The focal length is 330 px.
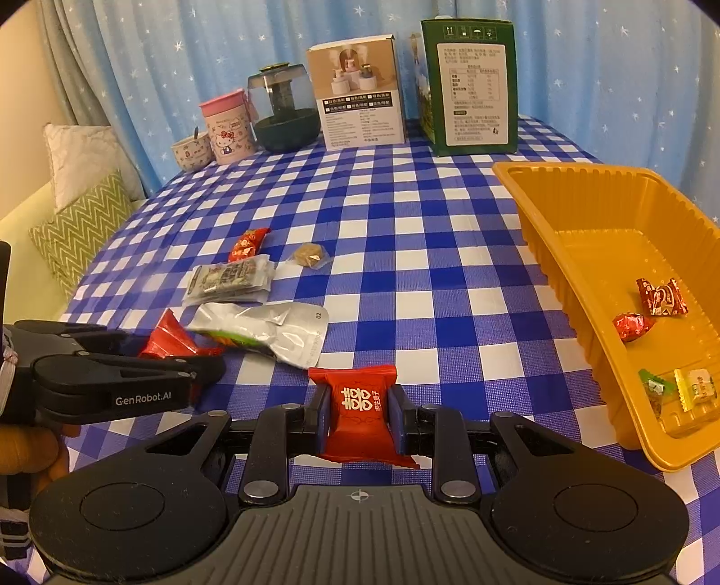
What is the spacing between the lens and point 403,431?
0.310 ft

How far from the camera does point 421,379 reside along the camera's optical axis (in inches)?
8.14

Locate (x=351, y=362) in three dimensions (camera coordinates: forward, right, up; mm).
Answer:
(225, -5, -34)

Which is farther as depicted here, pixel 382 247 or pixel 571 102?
pixel 571 102

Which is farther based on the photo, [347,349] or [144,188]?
[144,188]

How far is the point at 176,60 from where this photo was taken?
27.40 inches

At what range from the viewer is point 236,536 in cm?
4.3

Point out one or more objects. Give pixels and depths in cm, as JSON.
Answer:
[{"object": "red candy", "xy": [358, 412], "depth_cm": 13.1}]

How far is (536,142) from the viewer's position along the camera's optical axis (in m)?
0.451

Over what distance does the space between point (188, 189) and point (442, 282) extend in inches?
19.63

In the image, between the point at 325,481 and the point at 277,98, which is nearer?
the point at 325,481

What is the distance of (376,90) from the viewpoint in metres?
0.440

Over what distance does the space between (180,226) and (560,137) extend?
649 millimetres

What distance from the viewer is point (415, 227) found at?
12.60 inches

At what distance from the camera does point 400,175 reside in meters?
0.402

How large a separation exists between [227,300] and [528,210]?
0.830 ft

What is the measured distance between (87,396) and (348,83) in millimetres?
521

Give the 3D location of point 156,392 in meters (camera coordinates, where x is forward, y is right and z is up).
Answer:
(0.138, -0.097, -0.039)
